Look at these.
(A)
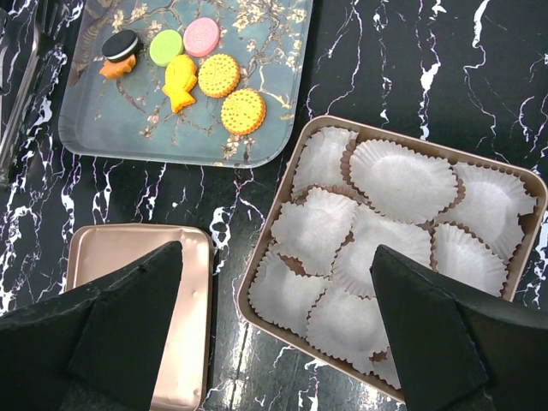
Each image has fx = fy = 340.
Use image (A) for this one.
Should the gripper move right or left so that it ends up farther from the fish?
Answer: right
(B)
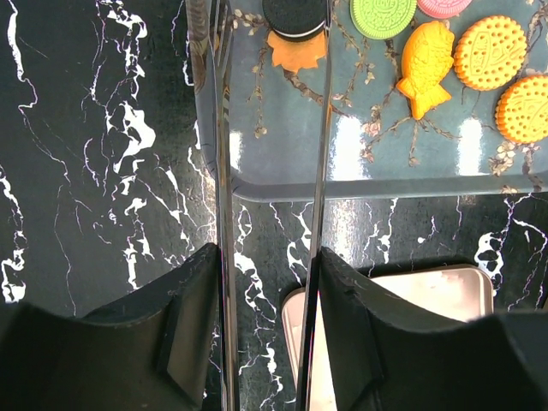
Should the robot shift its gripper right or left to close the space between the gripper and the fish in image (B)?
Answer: right
